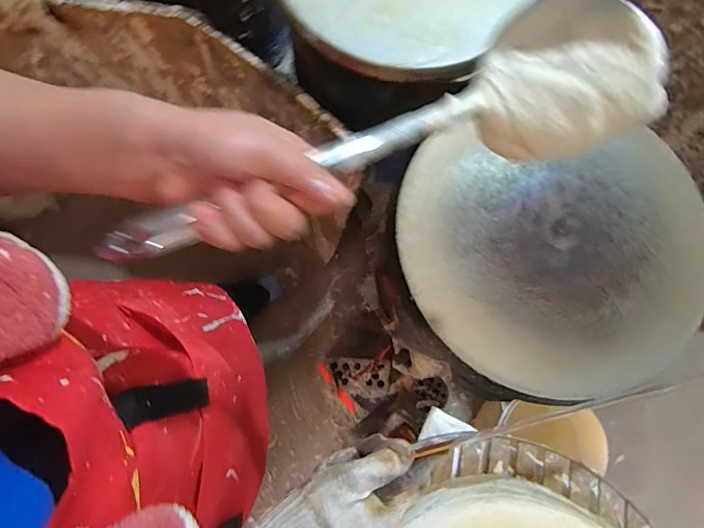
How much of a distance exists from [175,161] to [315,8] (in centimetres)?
44.4

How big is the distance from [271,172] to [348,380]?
1112 mm

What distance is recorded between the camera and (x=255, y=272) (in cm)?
131.8

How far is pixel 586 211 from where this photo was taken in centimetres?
54.2

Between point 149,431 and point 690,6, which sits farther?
point 690,6

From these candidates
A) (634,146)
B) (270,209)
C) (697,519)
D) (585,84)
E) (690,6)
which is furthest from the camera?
(697,519)

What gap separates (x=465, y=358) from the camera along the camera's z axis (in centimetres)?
50.8

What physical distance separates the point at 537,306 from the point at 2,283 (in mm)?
499

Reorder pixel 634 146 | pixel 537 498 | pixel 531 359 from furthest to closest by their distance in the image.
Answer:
pixel 634 146 → pixel 531 359 → pixel 537 498

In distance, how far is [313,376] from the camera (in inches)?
53.82

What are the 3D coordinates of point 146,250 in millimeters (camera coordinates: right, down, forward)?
(-116, -8, 238)

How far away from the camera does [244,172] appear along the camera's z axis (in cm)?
22.8

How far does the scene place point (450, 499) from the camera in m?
0.460

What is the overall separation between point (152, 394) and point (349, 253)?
1.035 meters

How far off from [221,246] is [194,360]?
12.35 inches

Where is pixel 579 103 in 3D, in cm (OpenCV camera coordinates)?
(14.2, -10.1, 27.6)

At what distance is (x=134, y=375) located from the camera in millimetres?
407

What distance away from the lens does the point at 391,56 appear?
1.851ft

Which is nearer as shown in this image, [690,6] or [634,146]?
[634,146]

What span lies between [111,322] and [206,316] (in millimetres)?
270

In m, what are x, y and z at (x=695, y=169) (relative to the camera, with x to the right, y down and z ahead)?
(0.574, -0.159, 0.752)

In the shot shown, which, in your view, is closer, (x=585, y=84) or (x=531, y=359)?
(x=585, y=84)

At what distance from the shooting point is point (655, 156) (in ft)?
1.862
